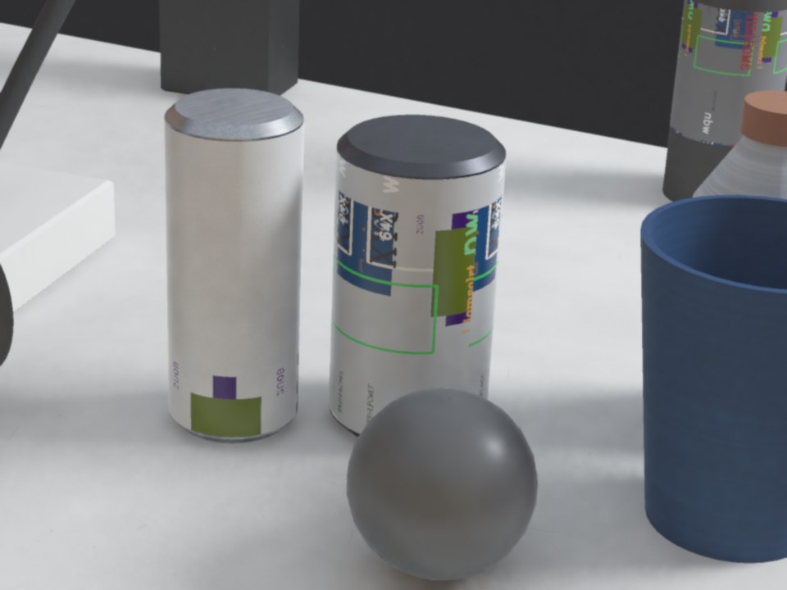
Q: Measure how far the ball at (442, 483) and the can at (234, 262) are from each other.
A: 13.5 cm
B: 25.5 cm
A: A
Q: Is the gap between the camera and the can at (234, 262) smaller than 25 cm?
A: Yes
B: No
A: B
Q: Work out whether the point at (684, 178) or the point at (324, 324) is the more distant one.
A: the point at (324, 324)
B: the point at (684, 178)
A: B
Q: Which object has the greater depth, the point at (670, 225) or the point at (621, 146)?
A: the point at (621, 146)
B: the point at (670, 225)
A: A
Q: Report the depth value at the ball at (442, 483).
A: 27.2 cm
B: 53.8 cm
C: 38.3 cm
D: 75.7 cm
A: B
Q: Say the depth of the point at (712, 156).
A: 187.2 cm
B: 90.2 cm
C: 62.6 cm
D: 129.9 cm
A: B
